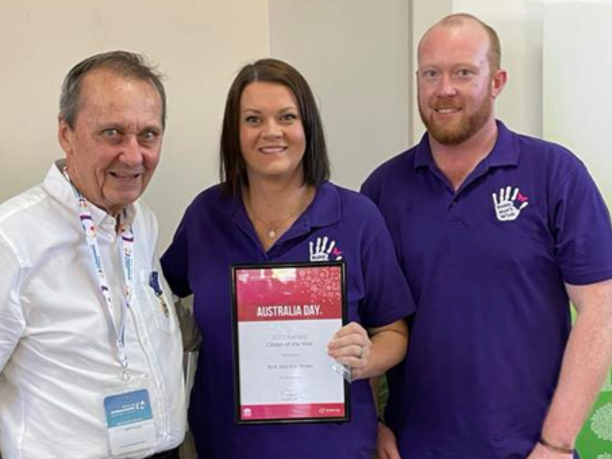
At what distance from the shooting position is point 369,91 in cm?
286

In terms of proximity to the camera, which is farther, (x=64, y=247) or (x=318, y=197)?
(x=318, y=197)

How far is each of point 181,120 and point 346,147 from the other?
0.91m

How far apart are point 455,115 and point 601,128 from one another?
816mm

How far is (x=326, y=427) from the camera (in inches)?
66.8

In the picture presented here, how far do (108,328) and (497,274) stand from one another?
97cm

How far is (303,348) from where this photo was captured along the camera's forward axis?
64.4 inches

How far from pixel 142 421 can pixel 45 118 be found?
2172 millimetres

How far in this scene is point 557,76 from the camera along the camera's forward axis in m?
2.35

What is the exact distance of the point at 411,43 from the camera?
2.58 m

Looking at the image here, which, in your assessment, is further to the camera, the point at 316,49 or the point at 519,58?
the point at 316,49

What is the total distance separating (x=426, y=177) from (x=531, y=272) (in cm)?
39

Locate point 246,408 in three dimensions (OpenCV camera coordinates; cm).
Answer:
(-14, 42, 165)

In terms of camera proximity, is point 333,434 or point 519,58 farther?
point 519,58

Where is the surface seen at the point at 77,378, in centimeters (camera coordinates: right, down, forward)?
(-48, 32, 148)

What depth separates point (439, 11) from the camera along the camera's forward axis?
98.2 inches

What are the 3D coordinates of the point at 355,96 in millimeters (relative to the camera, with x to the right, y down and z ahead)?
(214, -569, 2952)

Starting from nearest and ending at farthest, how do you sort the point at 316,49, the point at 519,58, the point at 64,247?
the point at 64,247, the point at 519,58, the point at 316,49

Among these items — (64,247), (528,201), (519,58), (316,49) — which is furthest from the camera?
(316,49)

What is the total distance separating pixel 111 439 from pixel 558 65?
1846mm

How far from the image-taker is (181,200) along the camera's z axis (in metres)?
3.47

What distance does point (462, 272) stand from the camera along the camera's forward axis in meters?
1.81

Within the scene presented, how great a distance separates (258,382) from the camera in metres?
1.64
